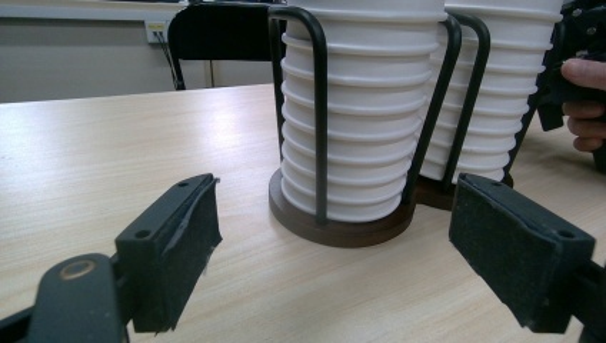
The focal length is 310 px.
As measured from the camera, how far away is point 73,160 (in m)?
0.27

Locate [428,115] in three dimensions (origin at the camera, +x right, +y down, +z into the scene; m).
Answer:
(0.076, -0.034, 0.187)

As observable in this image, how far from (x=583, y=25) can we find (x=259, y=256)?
0.33 m

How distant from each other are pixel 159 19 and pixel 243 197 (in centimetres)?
136.4

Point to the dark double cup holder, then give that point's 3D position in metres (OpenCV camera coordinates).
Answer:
[336, 227], at (0.020, 0.035, 0.192)

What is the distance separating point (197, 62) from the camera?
1.40 meters

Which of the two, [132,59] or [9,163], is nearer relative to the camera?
[9,163]

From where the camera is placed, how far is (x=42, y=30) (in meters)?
1.15

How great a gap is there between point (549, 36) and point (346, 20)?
0.15m

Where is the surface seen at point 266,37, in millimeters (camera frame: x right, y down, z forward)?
(-117, -425, 981)

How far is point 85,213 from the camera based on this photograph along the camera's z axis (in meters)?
0.21

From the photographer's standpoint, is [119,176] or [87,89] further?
[87,89]

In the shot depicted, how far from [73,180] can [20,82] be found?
4.457 feet

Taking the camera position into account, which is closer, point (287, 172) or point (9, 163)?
point (287, 172)

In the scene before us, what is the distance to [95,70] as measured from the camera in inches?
50.40

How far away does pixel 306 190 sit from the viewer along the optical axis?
0.19 m

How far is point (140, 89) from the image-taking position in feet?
4.55

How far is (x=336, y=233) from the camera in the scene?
0.19m
